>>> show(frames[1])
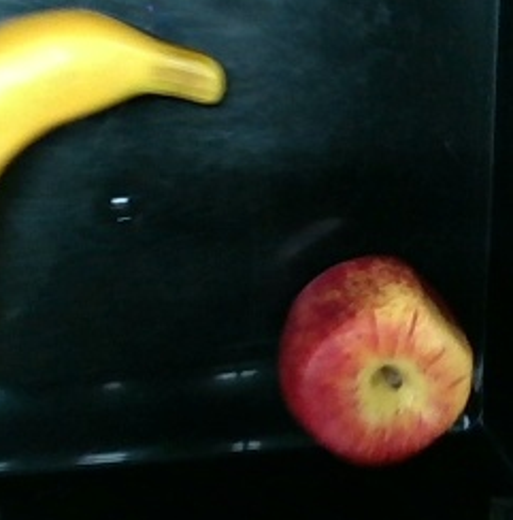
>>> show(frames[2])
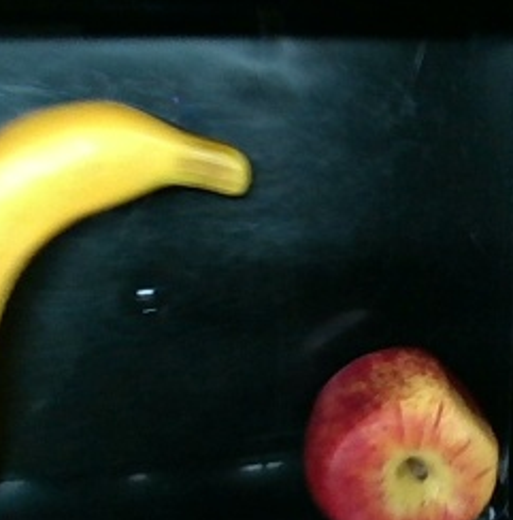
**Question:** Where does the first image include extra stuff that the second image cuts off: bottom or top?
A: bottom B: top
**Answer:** A

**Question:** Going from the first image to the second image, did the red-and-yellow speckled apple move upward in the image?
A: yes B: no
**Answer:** B

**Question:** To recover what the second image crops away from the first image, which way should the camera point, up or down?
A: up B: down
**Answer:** B

